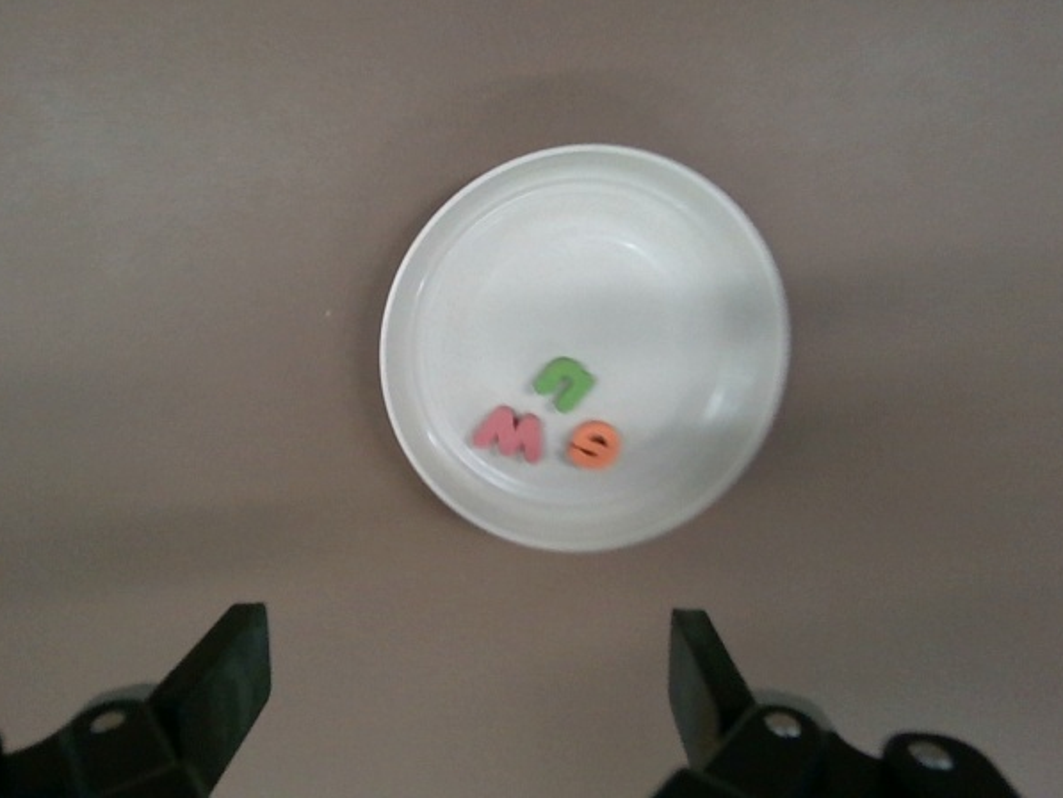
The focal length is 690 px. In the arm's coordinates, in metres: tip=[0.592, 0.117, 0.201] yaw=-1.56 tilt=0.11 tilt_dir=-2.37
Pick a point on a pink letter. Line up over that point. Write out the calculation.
Pink letter: at (513, 433)
Going straight down, the gripper lands at: (467, 417)
Error right in the image ≈ 0.024 m
Error up in the image ≈ -0.008 m
Image right, in the arm's axes = (cos(yaw), sin(yaw)) = (cos(-1.56), sin(-1.56)) = (0.011, -1.000)
Image up, in the arm's axes = (-sin(yaw), cos(yaw)) = (1.000, 0.011)
Move = error right × image right + error up × image up = 0.024 × (0.011, -1.000) + (-0.008) × (1.000, 0.011) = (-0.008, -0.024) m
Goal = tip + move = (0.592, 0.117) + (-0.008, -0.024) = (0.584, 0.093) m
Length of the move = √((-0.008)² + (-0.024)²) = 0.025 m
Lined up before moving (within 0.02 m)? 0.025 ≥ 0.02, so no
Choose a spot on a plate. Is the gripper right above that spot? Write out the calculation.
Plate: at (597, 255)
Going straight down, the gripper lands at: (467, 417)
Error right in the image ≈ 0.066 m
Error up in the image ≈ 0.081 m
Image right, in the arm's axes = (cos(yaw), sin(yaw)) = (cos(-1.56), sin(-1.56)) = (0.011, -1.000)
Image up, in the arm's axes = (-sin(yaw), cos(yaw)) = (1.000, 0.011)
Move = error right × image right + error up × image up = 0.066 × (0.011, -1.000) + 0.081 × (1.000, 0.011) = (0.082, -0.065) m
Goal = tip + move = (0.592, 0.117) + (0.082, -0.065) = (0.674, 0.052) m
Length of the move = √(0.082² + (-0.065)²) = 0.105 m
Lined up (within 0.02 m)? 0.105 ≥ 0.02, so no
